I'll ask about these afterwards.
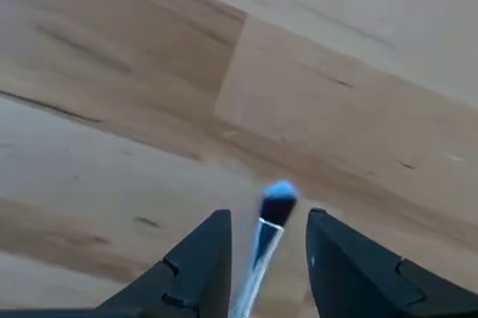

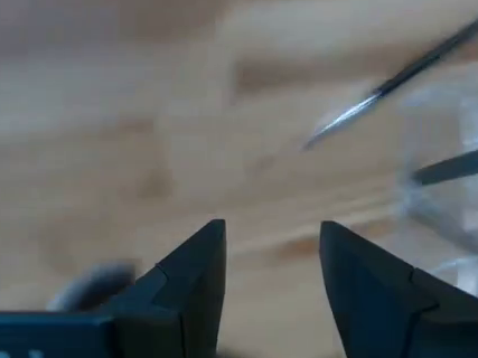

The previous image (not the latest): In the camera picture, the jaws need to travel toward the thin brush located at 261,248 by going down.
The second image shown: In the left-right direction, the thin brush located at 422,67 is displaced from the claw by 9 centimetres right.
